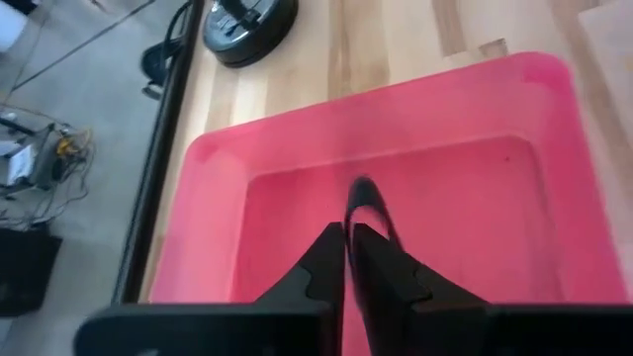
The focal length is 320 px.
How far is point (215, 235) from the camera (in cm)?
26.8
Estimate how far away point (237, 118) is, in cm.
34.8
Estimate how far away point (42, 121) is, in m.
2.806
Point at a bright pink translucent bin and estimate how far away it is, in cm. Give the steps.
Location: (462, 137)
Opposite edges: (180, 178), (594, 178)
Size in pixels = 594 - 180 = 414 px
True size: about 25.5 cm
Depth = focal length * true size / size in pixels = 320 * 25.5 / 414 = 19.7 cm
